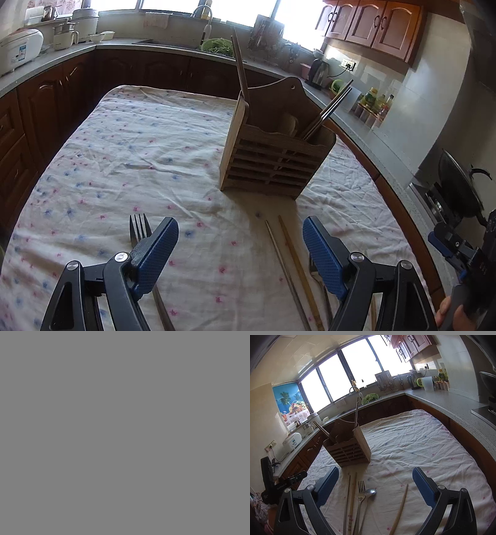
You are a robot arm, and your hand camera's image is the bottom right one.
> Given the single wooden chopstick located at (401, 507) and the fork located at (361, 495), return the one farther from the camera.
The fork lies farther out.
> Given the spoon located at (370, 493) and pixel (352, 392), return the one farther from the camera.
Pixel (352, 392) lies farther out.
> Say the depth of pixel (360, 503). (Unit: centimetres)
Looks like 22.0 cm.
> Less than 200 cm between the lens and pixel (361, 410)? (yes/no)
Yes.
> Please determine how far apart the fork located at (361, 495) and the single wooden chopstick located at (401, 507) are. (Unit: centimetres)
~12.3 cm
